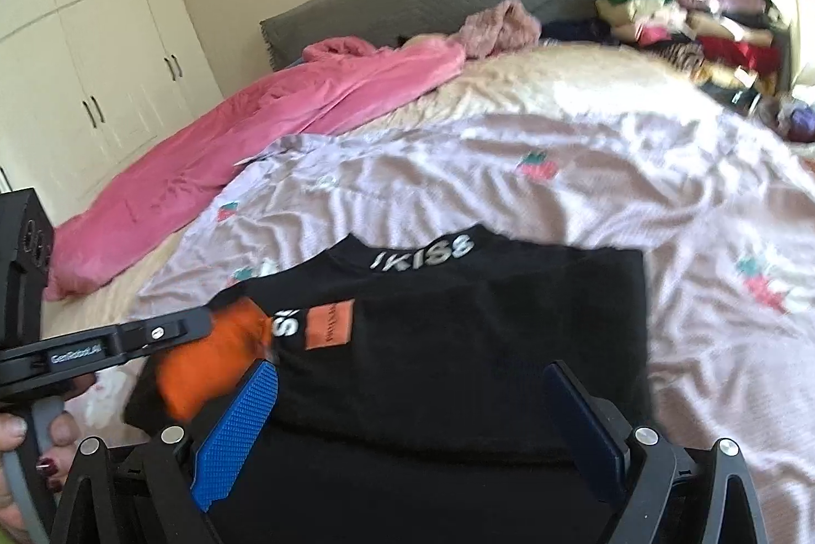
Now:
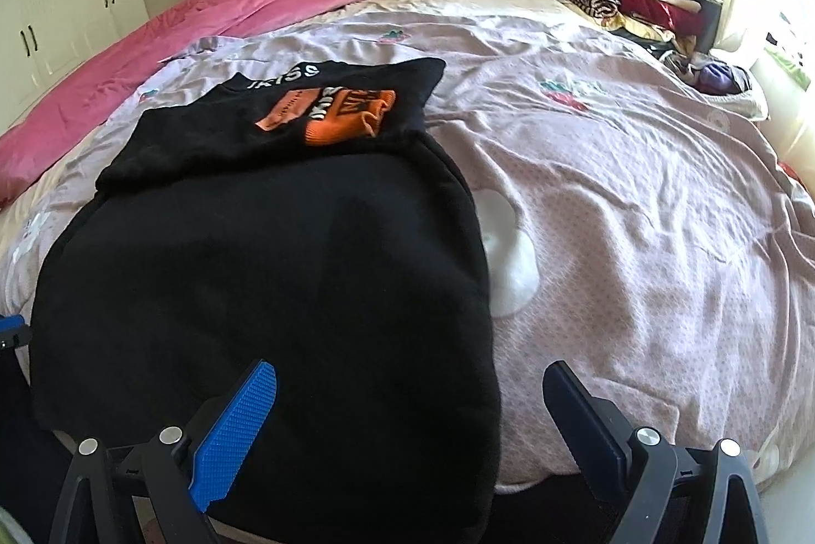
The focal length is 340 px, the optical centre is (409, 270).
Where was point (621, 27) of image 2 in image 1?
[708, 79]
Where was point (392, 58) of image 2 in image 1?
[566, 228]
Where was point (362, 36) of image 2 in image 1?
[495, 161]
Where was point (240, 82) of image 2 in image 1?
[357, 250]
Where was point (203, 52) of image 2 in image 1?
[287, 153]
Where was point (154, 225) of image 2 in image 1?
[301, 537]
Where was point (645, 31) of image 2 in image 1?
[730, 79]
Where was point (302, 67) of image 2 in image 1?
[449, 240]
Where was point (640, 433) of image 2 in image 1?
on the gripper
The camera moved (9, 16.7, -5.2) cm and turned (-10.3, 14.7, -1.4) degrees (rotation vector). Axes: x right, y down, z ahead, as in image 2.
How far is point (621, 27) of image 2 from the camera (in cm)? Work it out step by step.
In image 1: (708, 79)
Lens distortion: too large to triangulate
Estimated depth ≈ 100.0 cm
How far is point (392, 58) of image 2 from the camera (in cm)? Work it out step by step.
In image 1: (566, 228)
Lens distortion: too large to triangulate
Estimated depth ≈ 35.6 cm
